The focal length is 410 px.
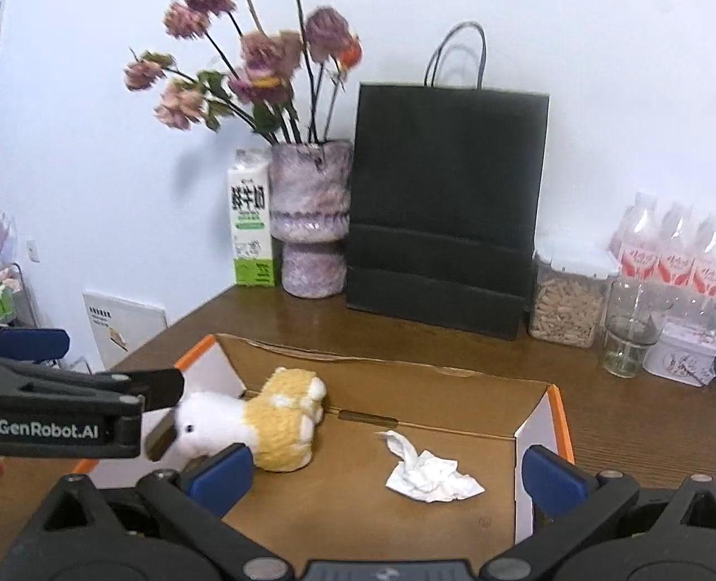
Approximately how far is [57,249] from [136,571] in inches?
58.67

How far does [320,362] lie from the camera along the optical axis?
380mm

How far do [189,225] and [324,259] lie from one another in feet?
1.317

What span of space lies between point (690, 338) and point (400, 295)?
1.369ft

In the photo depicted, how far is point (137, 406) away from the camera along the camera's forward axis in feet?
0.431

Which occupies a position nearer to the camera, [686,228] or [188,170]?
[686,228]

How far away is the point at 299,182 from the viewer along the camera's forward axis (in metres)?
0.575

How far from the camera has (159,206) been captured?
0.876m

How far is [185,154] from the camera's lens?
0.794 m

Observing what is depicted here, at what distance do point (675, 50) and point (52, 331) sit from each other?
0.763 m

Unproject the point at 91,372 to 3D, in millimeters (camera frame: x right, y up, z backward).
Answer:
(-1029, -272, -1328)

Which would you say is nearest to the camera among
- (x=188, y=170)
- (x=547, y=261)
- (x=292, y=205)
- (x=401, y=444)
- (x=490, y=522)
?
(x=490, y=522)

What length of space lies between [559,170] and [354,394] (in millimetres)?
437

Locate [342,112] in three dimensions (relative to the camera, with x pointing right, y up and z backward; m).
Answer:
(-0.029, 0.292, -0.633)

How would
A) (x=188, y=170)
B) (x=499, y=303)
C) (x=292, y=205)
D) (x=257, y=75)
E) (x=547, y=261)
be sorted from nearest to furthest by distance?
(x=257, y=75), (x=547, y=261), (x=499, y=303), (x=292, y=205), (x=188, y=170)

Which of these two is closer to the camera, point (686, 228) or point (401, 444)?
point (401, 444)

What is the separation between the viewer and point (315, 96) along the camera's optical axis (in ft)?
1.659

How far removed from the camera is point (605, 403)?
400 mm

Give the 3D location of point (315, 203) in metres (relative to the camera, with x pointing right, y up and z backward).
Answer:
(-0.062, 0.126, -0.586)

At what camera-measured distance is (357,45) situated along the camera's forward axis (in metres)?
0.400

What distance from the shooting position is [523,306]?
1.694 feet

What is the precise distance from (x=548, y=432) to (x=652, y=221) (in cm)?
38.7

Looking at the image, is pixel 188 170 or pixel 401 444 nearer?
pixel 401 444
